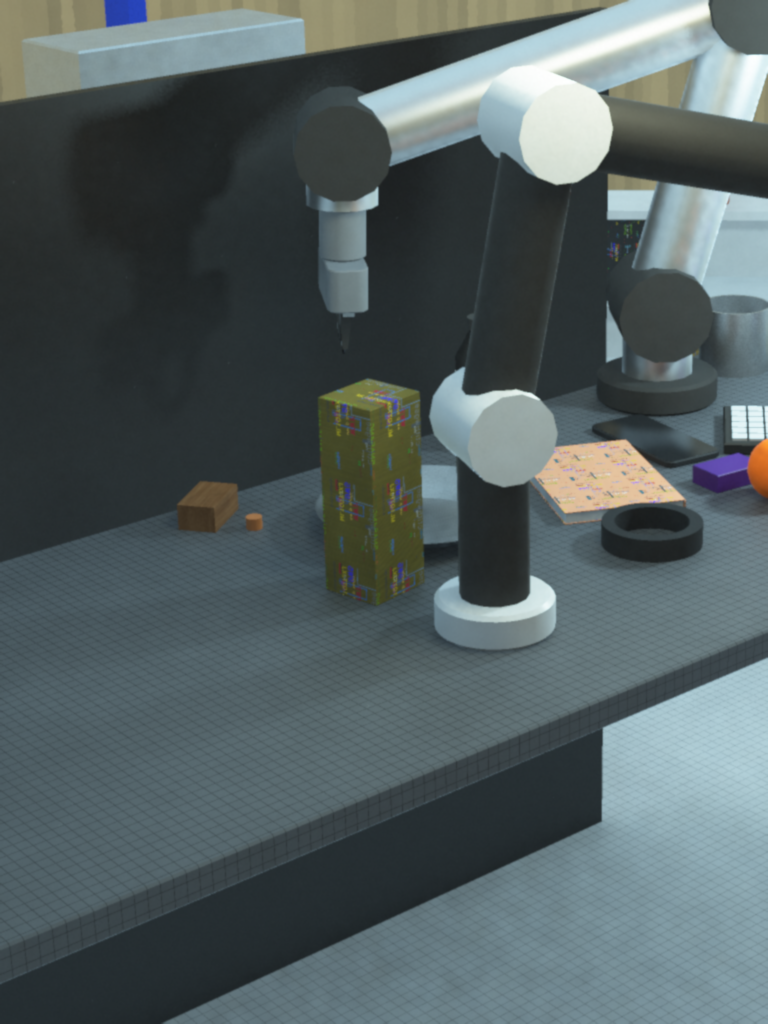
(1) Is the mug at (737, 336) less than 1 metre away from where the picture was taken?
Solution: nope
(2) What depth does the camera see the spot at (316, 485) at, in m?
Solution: 2.31 metres
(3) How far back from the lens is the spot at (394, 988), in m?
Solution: 2.94 metres
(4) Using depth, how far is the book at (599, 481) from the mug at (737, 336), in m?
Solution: 0.43 metres
